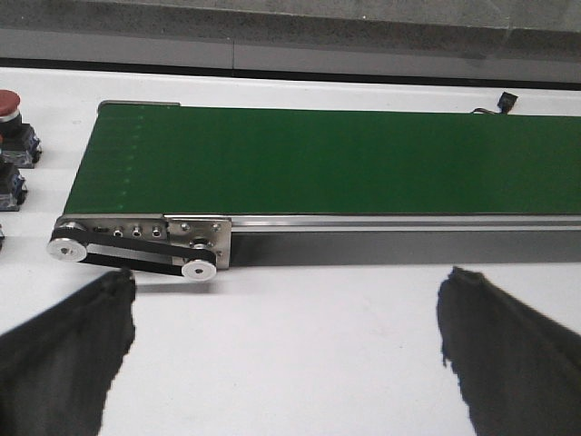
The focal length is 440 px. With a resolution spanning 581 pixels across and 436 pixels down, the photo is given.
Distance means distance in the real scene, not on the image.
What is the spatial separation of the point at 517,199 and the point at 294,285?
21.5cm

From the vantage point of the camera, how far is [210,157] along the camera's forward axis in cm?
40.4

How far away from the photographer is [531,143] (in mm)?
462

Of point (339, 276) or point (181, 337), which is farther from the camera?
point (339, 276)

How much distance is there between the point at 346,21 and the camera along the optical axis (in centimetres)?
57.9

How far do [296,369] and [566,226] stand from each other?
273 mm

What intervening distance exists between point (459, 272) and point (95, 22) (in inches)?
23.01

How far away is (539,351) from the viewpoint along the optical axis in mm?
72

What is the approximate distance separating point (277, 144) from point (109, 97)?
265 millimetres

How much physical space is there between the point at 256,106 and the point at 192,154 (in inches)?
7.91

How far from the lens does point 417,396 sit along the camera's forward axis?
34.1 cm

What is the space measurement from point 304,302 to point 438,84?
0.441m

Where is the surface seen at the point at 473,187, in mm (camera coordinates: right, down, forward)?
(166, -9, 408)

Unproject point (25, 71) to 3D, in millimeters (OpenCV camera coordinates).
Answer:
(-345, -165, 584)

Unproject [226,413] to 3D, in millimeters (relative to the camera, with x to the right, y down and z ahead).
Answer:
(-46, 153, 319)

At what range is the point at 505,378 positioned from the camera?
81mm

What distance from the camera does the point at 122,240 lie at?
13.35 inches

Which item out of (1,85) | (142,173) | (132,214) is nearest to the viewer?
(132,214)

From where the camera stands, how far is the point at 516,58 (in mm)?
648

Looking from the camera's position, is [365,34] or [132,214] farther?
[365,34]

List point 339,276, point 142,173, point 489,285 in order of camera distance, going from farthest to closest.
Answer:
point 339,276 > point 142,173 > point 489,285

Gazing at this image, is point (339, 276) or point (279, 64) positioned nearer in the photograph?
point (339, 276)

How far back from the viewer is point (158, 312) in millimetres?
367
